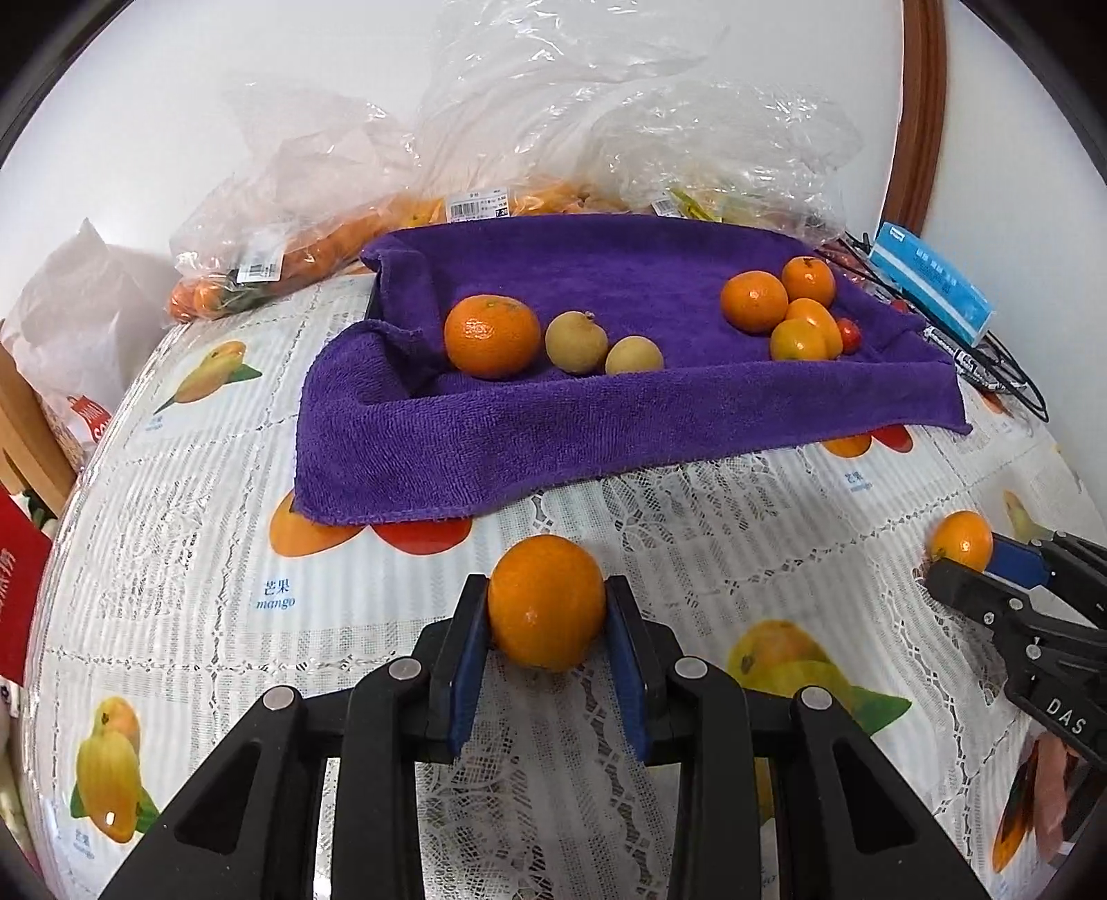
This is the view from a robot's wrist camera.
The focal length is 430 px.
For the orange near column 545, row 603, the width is 3.0 cm.
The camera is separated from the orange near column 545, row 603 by 9.8 cm.
